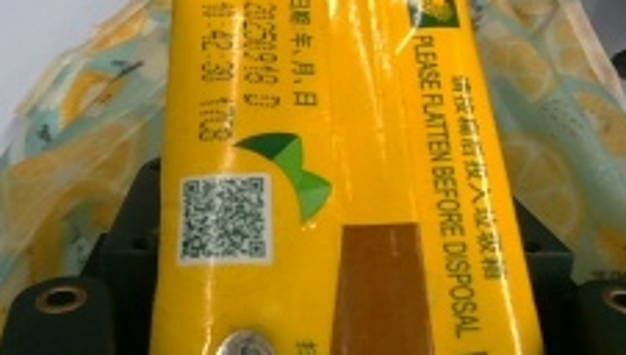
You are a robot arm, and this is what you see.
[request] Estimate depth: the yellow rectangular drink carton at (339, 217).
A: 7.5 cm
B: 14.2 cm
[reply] A
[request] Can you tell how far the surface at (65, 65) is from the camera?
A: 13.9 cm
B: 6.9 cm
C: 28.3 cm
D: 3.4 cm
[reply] C
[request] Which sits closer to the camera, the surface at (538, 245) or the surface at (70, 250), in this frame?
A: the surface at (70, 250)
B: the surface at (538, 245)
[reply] B
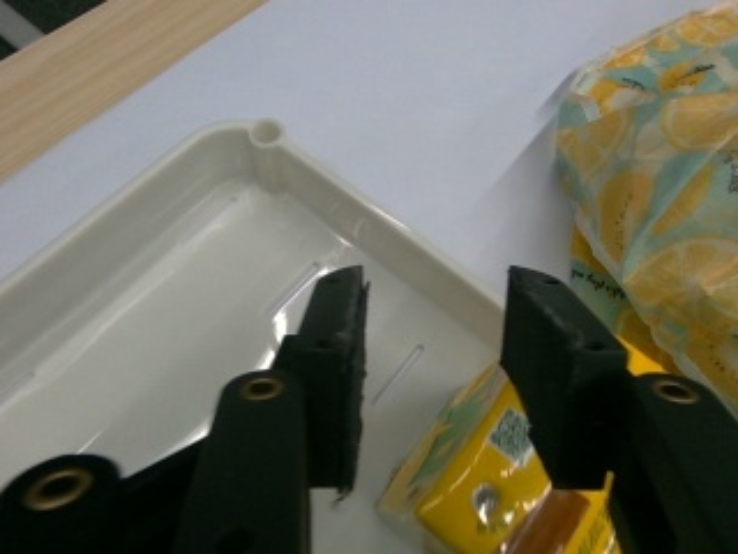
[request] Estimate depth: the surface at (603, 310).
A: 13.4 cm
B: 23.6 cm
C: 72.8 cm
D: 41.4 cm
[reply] B
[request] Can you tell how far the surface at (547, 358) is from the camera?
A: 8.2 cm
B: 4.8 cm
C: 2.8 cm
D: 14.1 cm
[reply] A
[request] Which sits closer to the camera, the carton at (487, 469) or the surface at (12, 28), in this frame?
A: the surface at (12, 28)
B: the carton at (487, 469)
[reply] B
